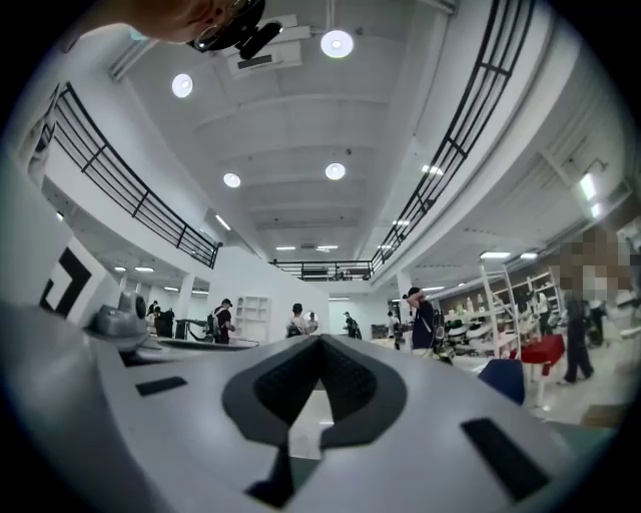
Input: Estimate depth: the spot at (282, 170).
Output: 183.5 inches
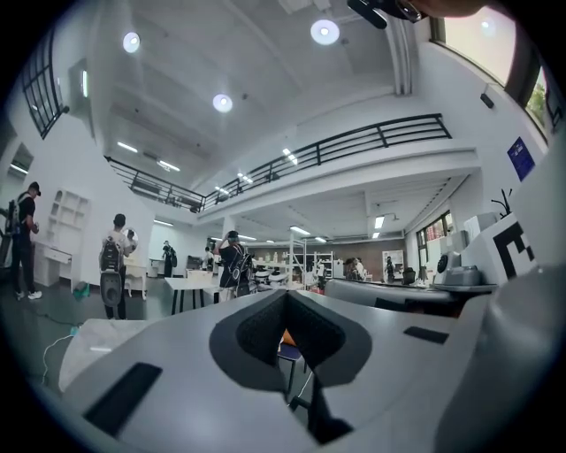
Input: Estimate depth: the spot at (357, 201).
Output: 110.7 inches
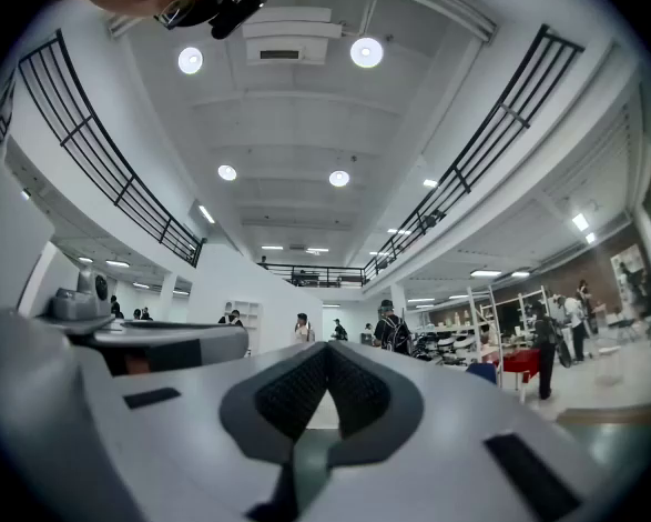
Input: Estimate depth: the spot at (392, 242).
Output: 179.6 inches
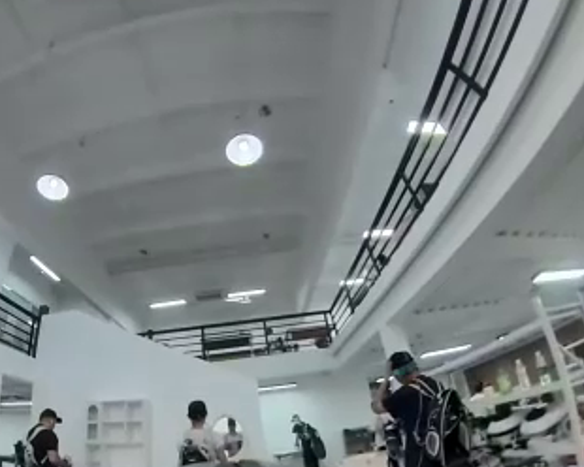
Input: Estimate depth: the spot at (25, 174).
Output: 165.1 inches
